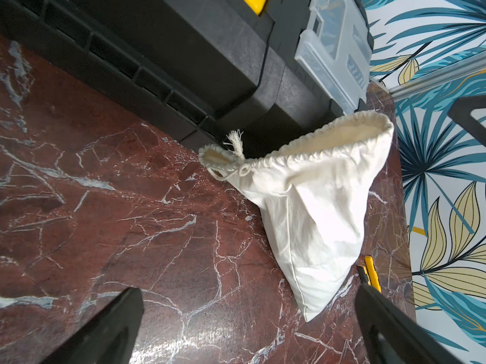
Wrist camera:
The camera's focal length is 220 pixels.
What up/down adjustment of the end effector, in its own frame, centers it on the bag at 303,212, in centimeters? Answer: The gripper's vertical error to the bag at 303,212, expressed in its own frame, is 5.2 centimeters down.
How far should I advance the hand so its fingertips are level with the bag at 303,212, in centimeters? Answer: Counting only the direction the gripper points, the bag at 303,212 is ahead of the jaw tips by 12.2 centimeters.
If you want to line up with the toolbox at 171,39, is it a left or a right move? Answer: In the photo, the toolbox at 171,39 is found to the left of the gripper.
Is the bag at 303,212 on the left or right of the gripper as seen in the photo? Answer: Relative to my fingers, the bag at 303,212 is on my right.
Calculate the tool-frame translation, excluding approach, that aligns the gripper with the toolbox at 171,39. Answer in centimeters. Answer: In gripper coordinates, pointing the fingers straight at the toolbox at 171,39 calls for a shift of 4.8 centimeters left and 9.2 centimeters up.
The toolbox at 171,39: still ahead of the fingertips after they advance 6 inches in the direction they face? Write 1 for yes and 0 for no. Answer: 0
